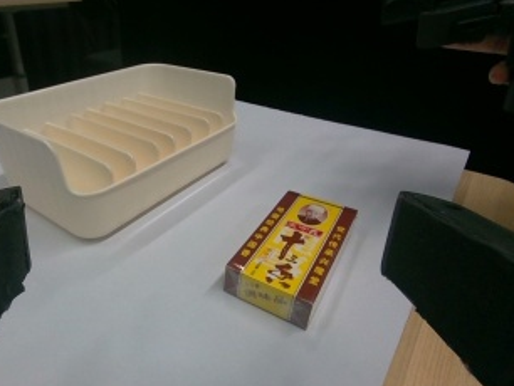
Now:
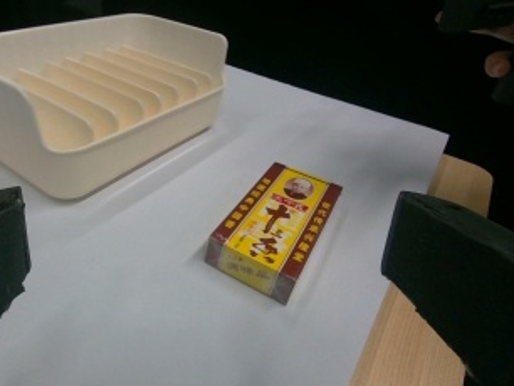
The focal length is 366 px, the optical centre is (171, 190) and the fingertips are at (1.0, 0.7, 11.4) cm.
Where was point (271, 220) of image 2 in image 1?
[286, 247]
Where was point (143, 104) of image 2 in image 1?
[158, 146]
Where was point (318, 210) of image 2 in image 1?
[333, 234]
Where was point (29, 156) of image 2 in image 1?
[56, 201]
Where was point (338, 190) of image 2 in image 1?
[353, 213]
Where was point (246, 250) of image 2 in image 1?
[262, 277]
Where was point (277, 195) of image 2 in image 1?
[292, 222]
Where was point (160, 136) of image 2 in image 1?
[176, 174]
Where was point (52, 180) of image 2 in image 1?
[78, 221]
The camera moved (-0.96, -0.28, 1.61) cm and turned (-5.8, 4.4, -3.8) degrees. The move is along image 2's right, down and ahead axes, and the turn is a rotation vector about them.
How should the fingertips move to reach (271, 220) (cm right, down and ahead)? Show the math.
In image 1: (286, 247)
Lens distortion: small
Without the rotation = (286, 247) rotated by (5.8, -4.4, 3.8) degrees = (252, 215)
Disparity in x = 252 - 271 = -19 px
Pixels from centre = 252 - 171 = 81 px
Depth = (focal length · move right - pixels from centre · move ahead) / disparity = (366 · (-0.96) - 81 · 1.61) / (-19) = (-351.36 - 130.41) / (-19) = -481.77 / (-19) = 25.4 cm
Right of the camera = (x - centre x) · depth / focal length = (271 - 171) · 25.4 / 366 = 6.9 cm
Down from the camera = (y - centre y) · depth / focal length = (220 - 190) · 25.4 / 366 = 2.1 cm
From the fingertips = (right, down, depth) - fingertips = (6.9, 2.1, 25.4) - (1.0, 0.7, 11.4) = (5.9, 1.4, 14.0) cm
Between the fingers? no
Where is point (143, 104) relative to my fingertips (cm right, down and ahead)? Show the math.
In image 1: (158, 146)
Lens distortion: small
Without the rotation = (158, 146) rotated by (5.8, -4.4, 3.8) degrees = (134, 106)
Disparity in x = 134 - 143 = -9 px, too small to triangulate
Depth ≈ 31.5 cm
Right of the camera = (x - centre x) · depth / focal length = (143 - 171) · 31.5 / 366 = -2.4 cm
Down from the camera = (y - centre y) · depth / focal length = (104 - 190) · 31.5 / 366 = -7.4 cm
From the fingertips = (right, down, depth) - fingertips = (-2.4, -7.4, 31.5) - (1.0, 0.7, 11.4) = (-3.4, -8.1, 20.1) cm
Between the fingers? no
